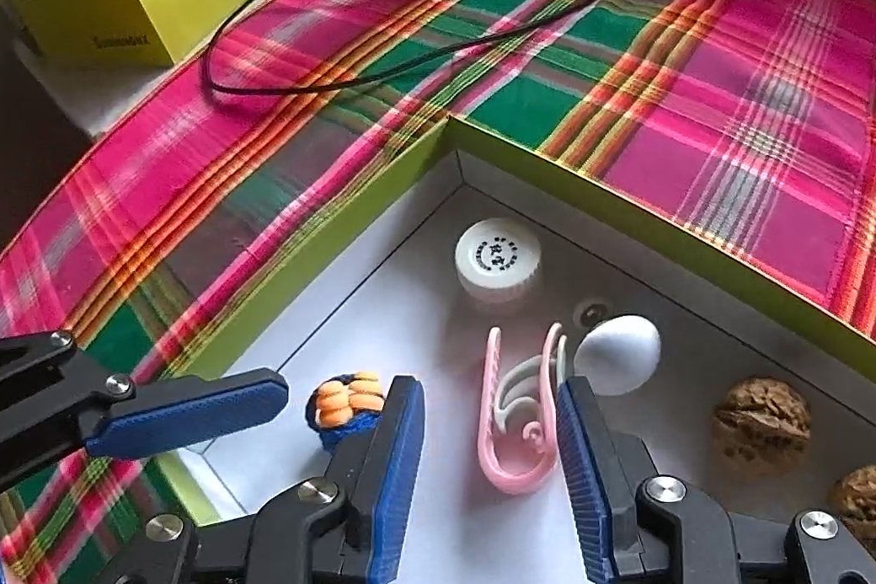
Prompt: If the robot must leave behind whichever item appears nearer the bottom of the photo, which of the pink clip or the white cap at pixel (495, 254) does it take?
Response: The white cap.

Prompt: Ranking the objects by how close they appear to the image's bottom edge, closest first, does the white cap at pixel (495, 254) rank above the pink clip?
Response: No.

